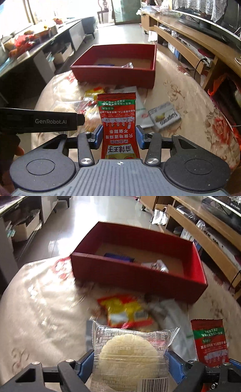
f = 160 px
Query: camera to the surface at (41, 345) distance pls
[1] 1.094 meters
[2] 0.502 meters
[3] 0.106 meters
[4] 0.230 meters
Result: 4
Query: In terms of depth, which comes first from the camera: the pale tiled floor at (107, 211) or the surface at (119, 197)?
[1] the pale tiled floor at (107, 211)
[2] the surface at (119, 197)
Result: 1
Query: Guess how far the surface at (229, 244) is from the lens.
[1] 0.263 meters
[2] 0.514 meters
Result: 2
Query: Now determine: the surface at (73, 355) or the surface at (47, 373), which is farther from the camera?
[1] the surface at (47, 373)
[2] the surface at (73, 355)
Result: 2
